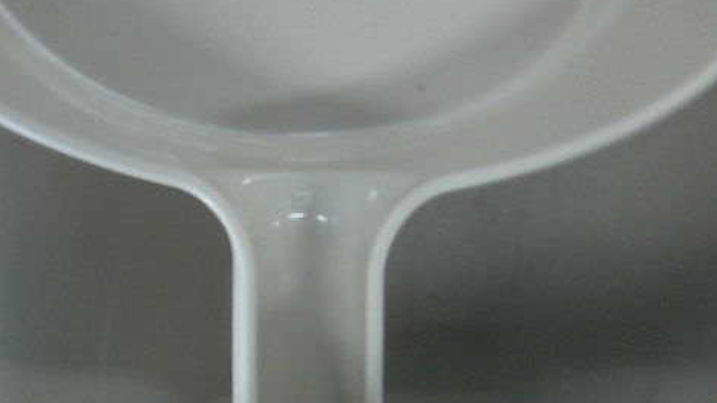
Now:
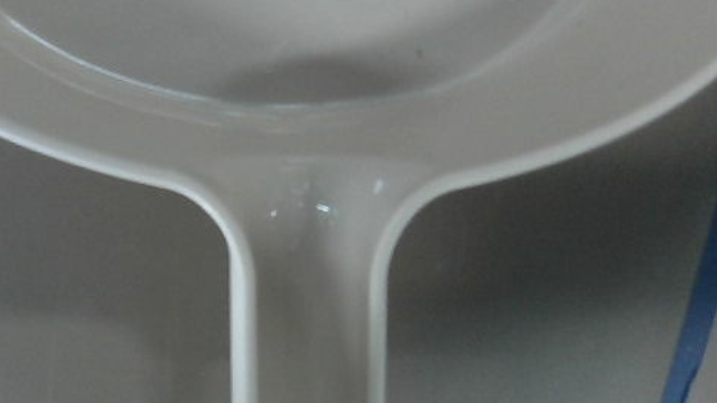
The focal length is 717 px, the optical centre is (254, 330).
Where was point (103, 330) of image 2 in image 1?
[164, 283]
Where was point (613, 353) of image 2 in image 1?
[680, 319]
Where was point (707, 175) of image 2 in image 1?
out of view
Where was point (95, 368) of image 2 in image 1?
[154, 324]
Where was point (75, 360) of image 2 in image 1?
[135, 315]
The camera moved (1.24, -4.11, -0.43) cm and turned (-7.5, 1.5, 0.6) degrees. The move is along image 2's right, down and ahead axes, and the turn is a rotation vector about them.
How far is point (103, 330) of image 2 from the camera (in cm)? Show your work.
In image 1: (164, 283)
Lens distortion: small
Corrected for the turn = (164, 283) rotated by (7.5, -1.5, -0.6) degrees = (142, 188)
Parallax in y = 188 - 330 = -142 px
Pixels from centre = 188 - 330 = -142 px
Depth = (focal length · move down - pixels from centre · move ahead) / parallax = (717 · (-4.11) - (-142) · (-0.43)) / (-142) = (-2946.87 - 61.06) / (-142) = -3007.93 / (-142) = 21.2 cm
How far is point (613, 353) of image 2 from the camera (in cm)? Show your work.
In image 1: (680, 319)
Lens distortion: small
Corrected for the turn = (680, 319) rotated by (7.5, -1.5, -0.6) degrees = (659, 221)
Parallax in y = 221 - 353 = -132 px
Pixels from centre = 221 - 330 = -109 px
Depth = (focal length · move down - pixels from centre · move ahead) / parallax = (717 · (-4.11) - (-109) · (-0.43)) / (-132) = (-2946.87 - 46.87) / (-132) = -2993.74 / (-132) = 22.7 cm
